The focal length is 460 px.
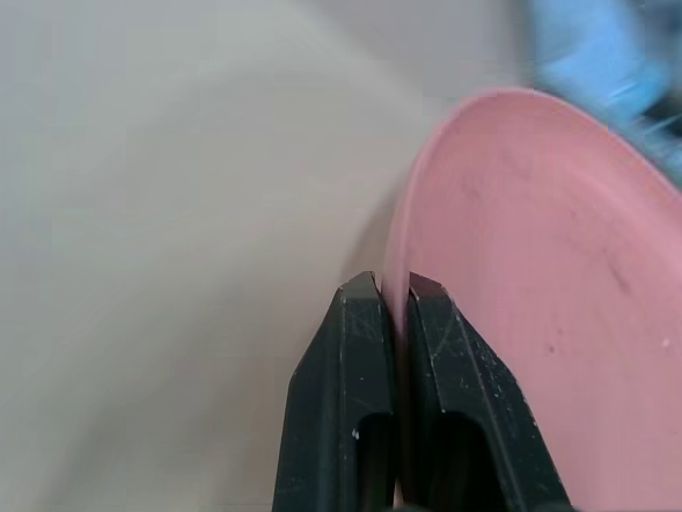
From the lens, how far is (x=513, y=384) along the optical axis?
6.7 cm

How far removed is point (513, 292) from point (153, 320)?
0.10 m

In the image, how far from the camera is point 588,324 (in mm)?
154

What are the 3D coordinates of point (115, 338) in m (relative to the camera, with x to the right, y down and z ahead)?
(-0.050, 0.018, 0.101)

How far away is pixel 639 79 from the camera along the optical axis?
0.28 metres

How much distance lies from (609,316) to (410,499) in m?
0.13

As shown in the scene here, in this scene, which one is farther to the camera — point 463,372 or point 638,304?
point 638,304

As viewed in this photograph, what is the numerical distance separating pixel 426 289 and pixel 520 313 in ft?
0.22

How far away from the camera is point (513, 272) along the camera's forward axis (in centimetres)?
14.1

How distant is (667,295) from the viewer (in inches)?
7.42

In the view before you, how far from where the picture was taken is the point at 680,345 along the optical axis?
0.18m

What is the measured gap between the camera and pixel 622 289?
176 mm

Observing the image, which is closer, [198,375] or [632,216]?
[198,375]

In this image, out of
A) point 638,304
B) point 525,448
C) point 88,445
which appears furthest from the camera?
point 638,304

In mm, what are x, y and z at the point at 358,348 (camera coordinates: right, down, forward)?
(3, 14, 69)

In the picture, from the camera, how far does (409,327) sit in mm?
77

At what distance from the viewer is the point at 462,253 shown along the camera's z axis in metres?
0.13

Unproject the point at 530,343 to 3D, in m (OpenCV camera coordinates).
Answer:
(0.056, 0.026, 0.133)

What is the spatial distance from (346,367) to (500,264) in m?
0.09

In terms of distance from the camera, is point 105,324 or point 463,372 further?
point 105,324

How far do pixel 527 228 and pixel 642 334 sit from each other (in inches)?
2.63

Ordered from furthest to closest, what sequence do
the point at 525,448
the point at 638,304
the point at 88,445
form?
1. the point at 638,304
2. the point at 88,445
3. the point at 525,448

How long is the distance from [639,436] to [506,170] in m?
0.10
